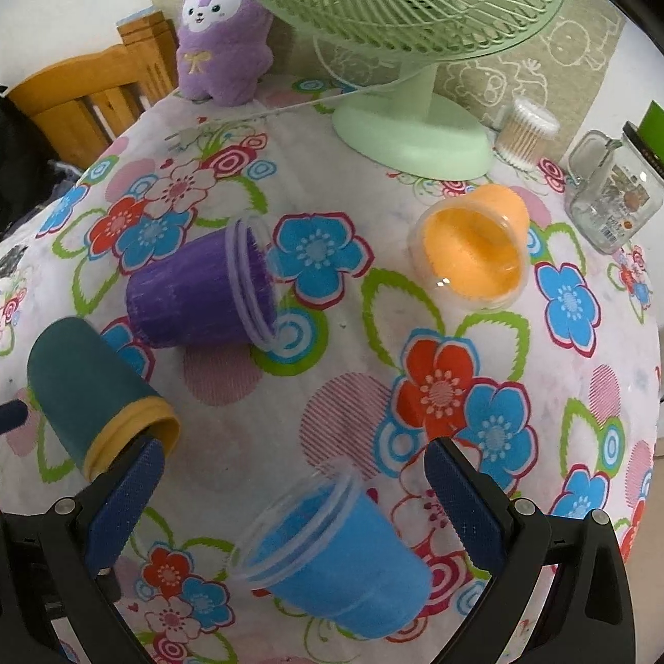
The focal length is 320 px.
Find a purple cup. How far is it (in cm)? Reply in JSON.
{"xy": [209, 293], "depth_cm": 14.1}
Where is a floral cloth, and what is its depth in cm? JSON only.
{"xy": [544, 388], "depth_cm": 17.0}
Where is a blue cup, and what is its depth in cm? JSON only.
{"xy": [323, 549], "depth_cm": 9.7}
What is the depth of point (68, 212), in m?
0.262
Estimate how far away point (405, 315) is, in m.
0.195
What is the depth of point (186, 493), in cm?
17.0
